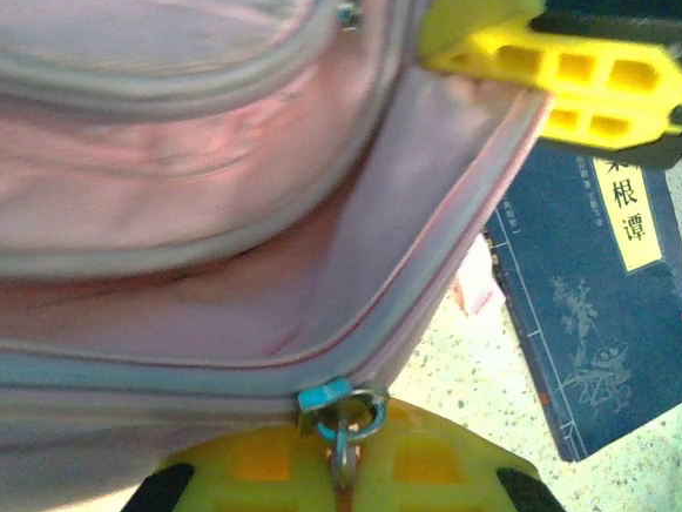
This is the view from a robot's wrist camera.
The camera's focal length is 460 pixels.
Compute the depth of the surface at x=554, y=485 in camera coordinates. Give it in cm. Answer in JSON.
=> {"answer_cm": 23.5}
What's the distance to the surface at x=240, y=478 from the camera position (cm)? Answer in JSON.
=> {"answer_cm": 6.1}
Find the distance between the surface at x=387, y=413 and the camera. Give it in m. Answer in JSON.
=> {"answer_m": 0.077}
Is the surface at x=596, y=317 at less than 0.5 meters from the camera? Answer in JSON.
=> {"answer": true}
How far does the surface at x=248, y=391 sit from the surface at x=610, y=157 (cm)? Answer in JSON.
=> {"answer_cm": 11.2}
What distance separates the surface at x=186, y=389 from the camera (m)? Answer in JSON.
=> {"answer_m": 0.071}
